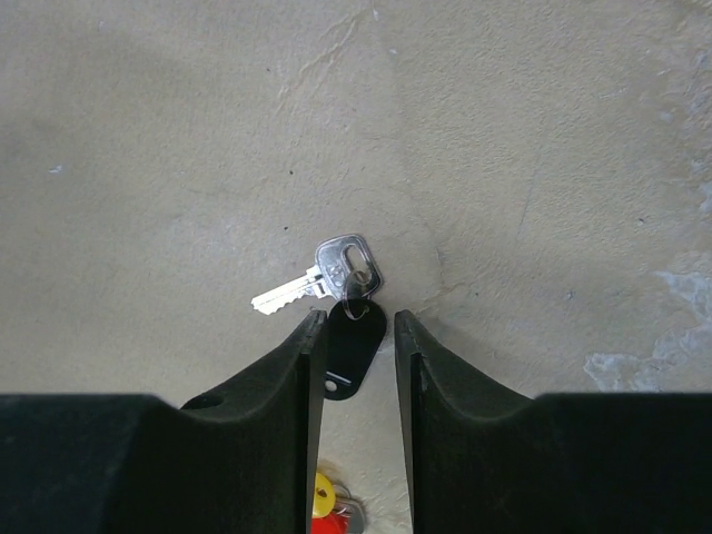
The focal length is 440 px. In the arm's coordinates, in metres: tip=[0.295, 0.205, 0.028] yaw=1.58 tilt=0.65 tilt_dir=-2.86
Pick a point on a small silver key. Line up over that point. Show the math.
Small silver key: pixel (325, 278)
Where the gripper would land: (368, 305)
Offset right in the picture: about -0.017 m
Offset up in the picture: about 0.009 m
Picture right, in the arm's axes = (cos(yaw), sin(yaw)) = (cos(1.58), sin(1.58)) = (-0.009, 1.000)
Picture up, in the arm's axes = (-sin(yaw), cos(yaw)) = (-1.000, -0.009)
Move = offset right * picture right + offset up * picture up = -0.017 * (-0.009, 1.000) + 0.009 * (-1.000, -0.009) = (-0.009, -0.017) m
New position = tip + move = (0.295, 0.205) + (-0.009, -0.017) = (0.286, 0.188) m
Distance to move = sqrt((-0.009)^2 + (-0.017)^2) = 0.019 m
Lined up already (within 0.02 m)? 0.019 < 0.02, so yes
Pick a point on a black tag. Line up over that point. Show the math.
Black tag: pixel (354, 339)
Where the gripper would land: (368, 305)
Offset right in the picture: about -0.006 m
Offset up in the picture: about -0.014 m
Picture right, in the arm's axes = (cos(yaw), sin(yaw)) = (cos(1.58), sin(1.58)) = (-0.009, 1.000)
Picture up, in the arm's axes = (-sin(yaw), cos(yaw)) = (-1.000, -0.009)
Move = offset right * picture right + offset up * picture up = -0.006 * (-0.009, 1.000) + (-0.014) * (-1.000, -0.009) = (0.014, -0.006) m
New position = tip + move = (0.295, 0.205) + (0.014, -0.006) = (0.309, 0.199) m
Distance to move = sqrt(0.014^2 + (-0.006)^2) = 0.015 m
Lined up already (within 0.02 m)? 0.015 < 0.02, so yes
